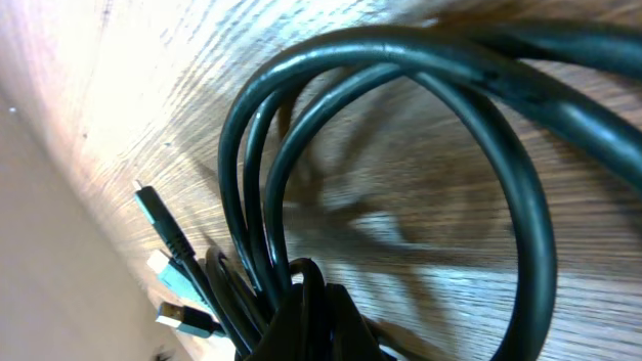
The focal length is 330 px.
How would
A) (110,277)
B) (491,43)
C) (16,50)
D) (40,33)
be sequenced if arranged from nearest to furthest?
(491,43)
(40,33)
(16,50)
(110,277)

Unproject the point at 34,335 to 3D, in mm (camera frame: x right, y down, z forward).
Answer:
(-479, 260, 552)

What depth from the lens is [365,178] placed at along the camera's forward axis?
9.3 cm

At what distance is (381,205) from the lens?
0.308ft

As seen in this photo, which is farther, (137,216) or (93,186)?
(93,186)

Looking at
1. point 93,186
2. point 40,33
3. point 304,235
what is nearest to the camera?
point 304,235

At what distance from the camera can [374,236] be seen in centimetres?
10.3

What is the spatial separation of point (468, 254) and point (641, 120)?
0.146 feet

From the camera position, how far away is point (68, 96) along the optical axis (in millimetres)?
267

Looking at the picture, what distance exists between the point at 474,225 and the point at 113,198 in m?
0.39

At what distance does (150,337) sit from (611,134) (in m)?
0.78

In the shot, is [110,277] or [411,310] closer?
[411,310]

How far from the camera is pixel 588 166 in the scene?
0.06 m

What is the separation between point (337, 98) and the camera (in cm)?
7.6

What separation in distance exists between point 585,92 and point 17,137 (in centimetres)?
76.4

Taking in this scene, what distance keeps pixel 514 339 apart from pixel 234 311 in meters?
0.09

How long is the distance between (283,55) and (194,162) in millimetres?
108

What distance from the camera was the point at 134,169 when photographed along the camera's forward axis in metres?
0.24

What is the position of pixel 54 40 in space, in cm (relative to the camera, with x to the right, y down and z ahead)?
(-17.5, -9.2, 21.5)

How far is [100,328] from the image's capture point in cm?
60.6

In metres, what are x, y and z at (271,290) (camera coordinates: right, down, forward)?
(-0.017, 0.038, 0.114)

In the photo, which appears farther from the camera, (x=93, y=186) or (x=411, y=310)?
(x=93, y=186)

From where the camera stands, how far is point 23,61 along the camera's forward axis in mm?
314
